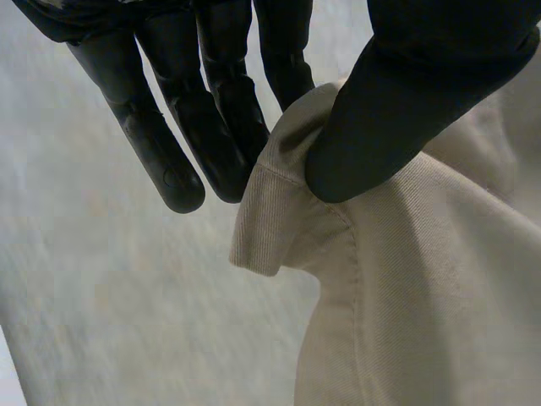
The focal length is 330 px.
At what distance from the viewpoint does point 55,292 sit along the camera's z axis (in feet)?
2.06

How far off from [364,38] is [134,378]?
938mm

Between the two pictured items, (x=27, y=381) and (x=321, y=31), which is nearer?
(x=27, y=381)

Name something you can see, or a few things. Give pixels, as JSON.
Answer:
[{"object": "shorts", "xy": [406, 296]}]

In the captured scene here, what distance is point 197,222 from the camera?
2.284 feet

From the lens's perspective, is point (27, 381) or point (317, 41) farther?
point (317, 41)

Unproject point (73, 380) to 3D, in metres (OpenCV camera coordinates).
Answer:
(-0.364, 0.322, 0.607)

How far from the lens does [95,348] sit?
62.2cm

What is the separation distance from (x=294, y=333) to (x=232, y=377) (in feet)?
0.49

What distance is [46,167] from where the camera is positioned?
0.67 meters

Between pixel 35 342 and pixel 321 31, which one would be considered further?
pixel 321 31

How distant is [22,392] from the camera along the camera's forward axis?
0.58 metres

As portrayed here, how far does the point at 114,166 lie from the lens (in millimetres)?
688

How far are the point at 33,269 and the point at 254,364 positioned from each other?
1.534 ft

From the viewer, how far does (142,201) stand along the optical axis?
685mm

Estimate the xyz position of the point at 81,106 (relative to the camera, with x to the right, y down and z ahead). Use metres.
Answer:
(-0.404, -0.210, 0.700)

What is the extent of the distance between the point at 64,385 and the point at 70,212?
12.64 inches

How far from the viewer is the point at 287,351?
26.76 inches
